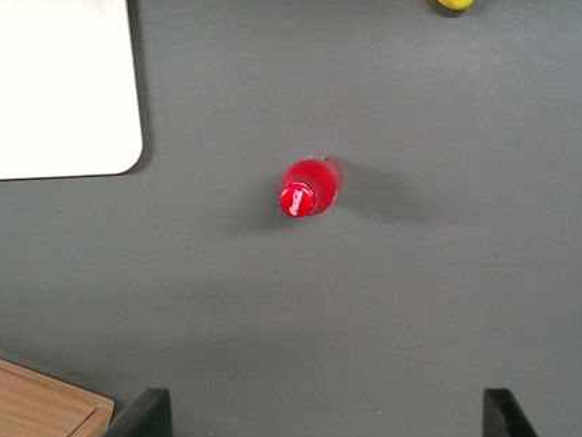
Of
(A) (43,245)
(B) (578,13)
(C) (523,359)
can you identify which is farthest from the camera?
(A) (43,245)

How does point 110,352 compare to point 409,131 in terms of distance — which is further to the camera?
point 110,352

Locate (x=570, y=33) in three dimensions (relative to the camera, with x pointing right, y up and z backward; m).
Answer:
(0.301, 0.200, -0.537)

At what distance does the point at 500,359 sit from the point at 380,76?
362 millimetres

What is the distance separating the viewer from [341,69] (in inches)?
22.67

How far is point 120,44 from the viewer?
60.4cm

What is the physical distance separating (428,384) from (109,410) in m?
0.387

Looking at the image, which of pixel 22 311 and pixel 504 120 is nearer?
pixel 504 120

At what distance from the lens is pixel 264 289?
0.632 metres

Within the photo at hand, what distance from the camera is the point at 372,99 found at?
577 millimetres

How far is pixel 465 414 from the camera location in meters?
0.629

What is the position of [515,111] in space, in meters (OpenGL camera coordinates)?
(0.247, 0.118, -0.559)

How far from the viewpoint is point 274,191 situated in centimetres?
61.0

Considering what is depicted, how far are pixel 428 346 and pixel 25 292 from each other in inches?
19.15

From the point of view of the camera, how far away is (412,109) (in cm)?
57.3

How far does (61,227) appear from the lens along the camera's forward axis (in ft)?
2.132

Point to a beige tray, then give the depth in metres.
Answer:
(18,52), 0.620 metres

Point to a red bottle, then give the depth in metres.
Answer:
[306, 190], 0.411 metres

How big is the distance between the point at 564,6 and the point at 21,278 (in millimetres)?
693
